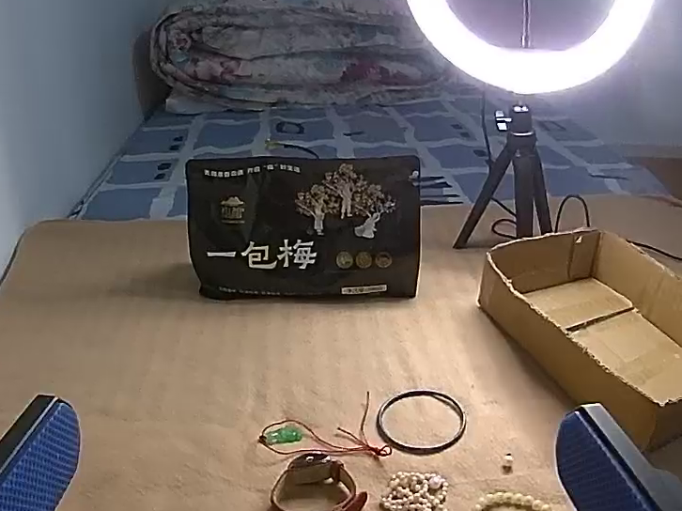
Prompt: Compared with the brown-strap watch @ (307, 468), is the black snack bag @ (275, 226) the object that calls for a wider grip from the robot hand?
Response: yes

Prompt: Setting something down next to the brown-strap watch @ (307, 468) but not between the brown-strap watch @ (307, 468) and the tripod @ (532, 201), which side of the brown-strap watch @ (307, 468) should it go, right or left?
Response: left

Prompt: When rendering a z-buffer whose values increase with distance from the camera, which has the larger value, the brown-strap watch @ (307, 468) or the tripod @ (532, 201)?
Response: the tripod

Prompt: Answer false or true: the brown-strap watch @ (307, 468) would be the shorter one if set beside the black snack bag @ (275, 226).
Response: true

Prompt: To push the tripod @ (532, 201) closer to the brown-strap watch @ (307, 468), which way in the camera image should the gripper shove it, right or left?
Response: left

